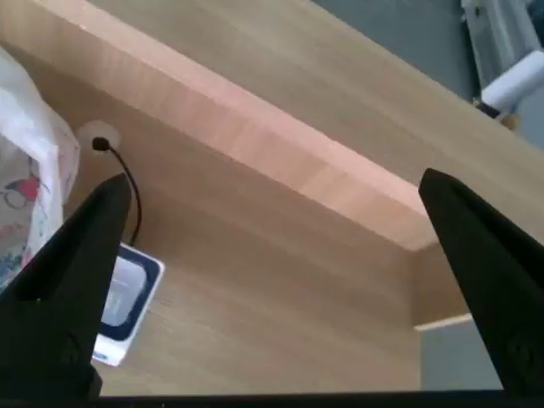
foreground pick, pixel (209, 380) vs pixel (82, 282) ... Pixel (82, 282)
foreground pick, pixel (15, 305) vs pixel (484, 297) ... Pixel (15, 305)
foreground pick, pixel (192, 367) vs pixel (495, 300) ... Pixel (495, 300)
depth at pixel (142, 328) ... 408 millimeters
